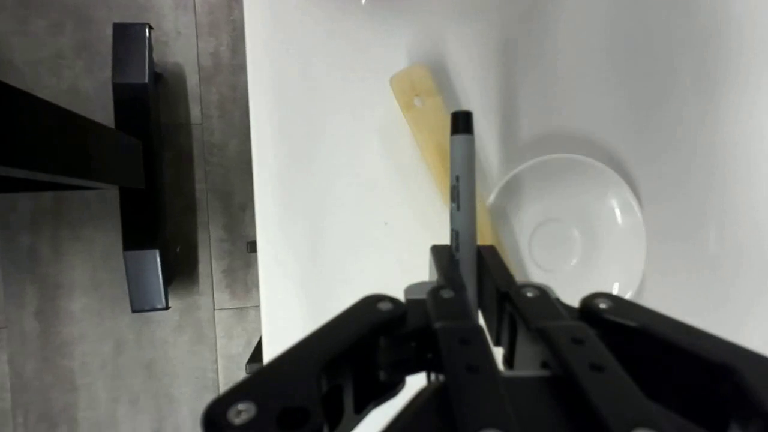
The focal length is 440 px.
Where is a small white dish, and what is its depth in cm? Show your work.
Position in the image: (554, 246)
Endpoints: (500, 238), (642, 218)
Span in the image = √((642 − 500)² + (238 − 218)²) = 143 px
Physical span ≈ 10.0 cm
Distance = focal length × physical span ÷ span in the image = 440 × 10.0 ÷ 143 = 30.8 cm
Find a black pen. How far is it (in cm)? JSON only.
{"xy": [462, 186], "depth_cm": 16.5}
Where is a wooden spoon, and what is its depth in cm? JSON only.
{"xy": [419, 114], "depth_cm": 25.4}
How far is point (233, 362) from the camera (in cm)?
107.6
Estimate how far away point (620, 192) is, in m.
0.296
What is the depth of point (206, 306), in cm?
106.2
